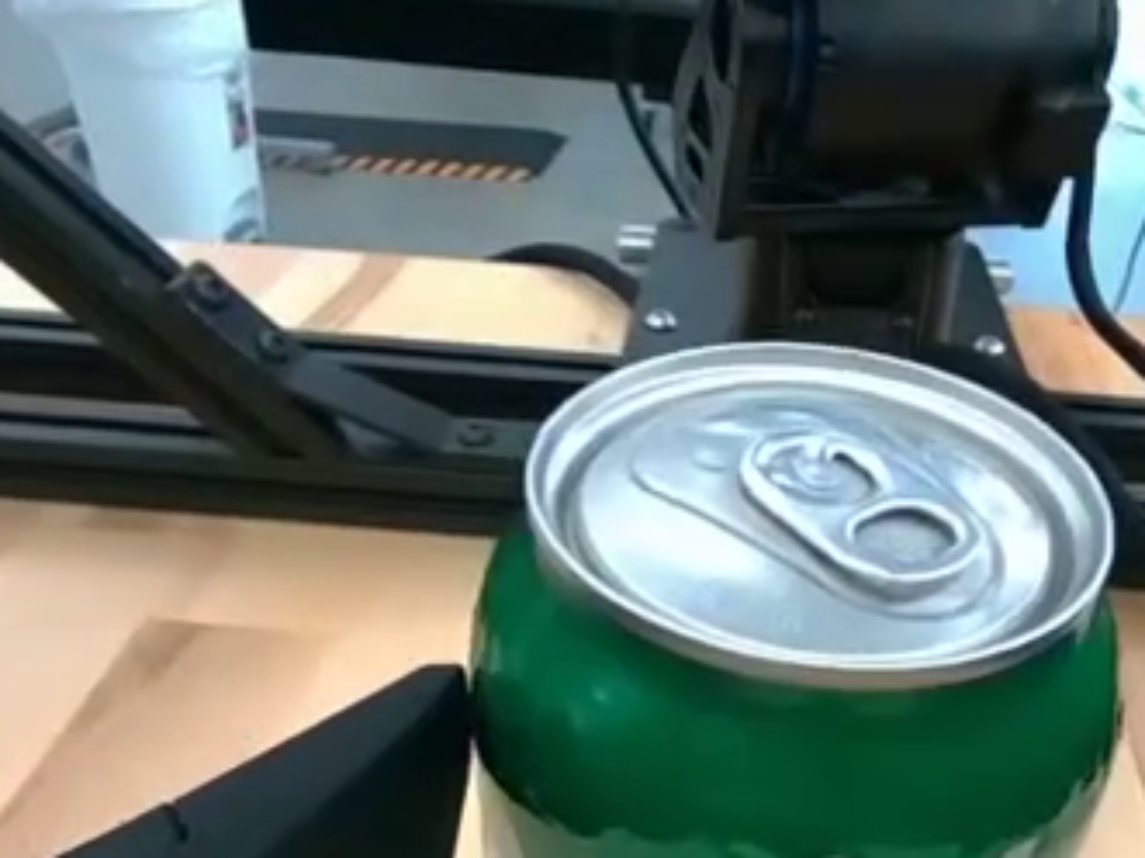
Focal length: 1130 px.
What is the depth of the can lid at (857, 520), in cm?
10.2
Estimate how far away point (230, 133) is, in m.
2.299
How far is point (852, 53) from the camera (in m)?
0.222
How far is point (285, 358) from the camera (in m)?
0.287
